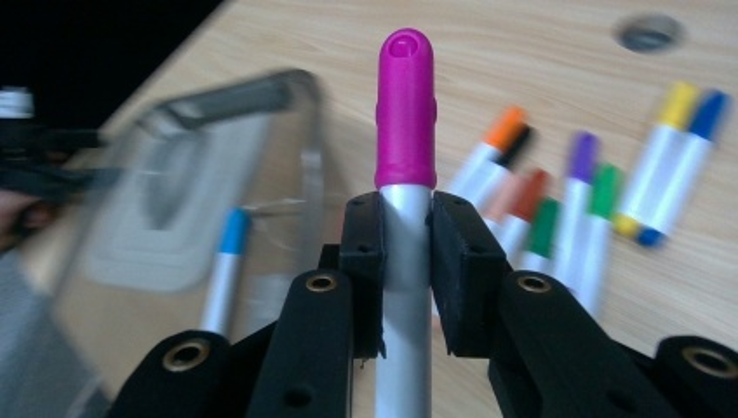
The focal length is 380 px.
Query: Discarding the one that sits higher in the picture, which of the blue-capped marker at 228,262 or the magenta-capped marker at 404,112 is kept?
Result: the blue-capped marker
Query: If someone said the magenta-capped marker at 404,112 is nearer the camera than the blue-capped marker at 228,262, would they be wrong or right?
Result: right
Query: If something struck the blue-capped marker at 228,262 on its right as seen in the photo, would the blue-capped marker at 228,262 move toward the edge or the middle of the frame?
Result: the edge
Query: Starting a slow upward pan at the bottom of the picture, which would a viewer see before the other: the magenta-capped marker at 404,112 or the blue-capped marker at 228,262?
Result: the blue-capped marker
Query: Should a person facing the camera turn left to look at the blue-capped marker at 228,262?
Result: no
